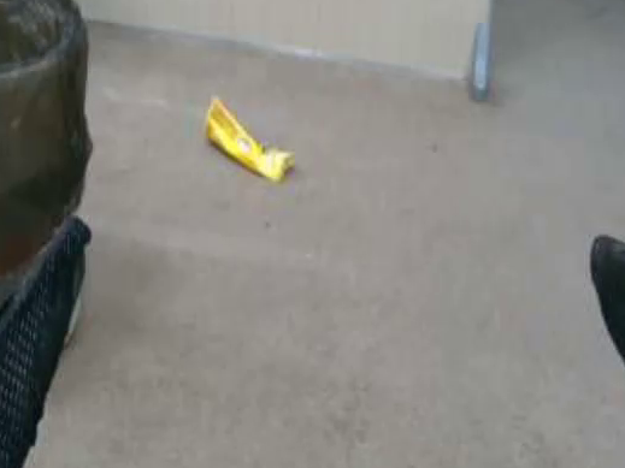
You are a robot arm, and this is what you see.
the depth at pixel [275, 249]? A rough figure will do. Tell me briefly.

The range from the camera to pixel [275, 249] is 85 centimetres.

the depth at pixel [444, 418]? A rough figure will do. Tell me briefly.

The range from the camera to pixel [444, 418] is 63 centimetres.

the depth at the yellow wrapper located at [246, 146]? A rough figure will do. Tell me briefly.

The range from the camera to the yellow wrapper located at [246, 146] is 104 centimetres.

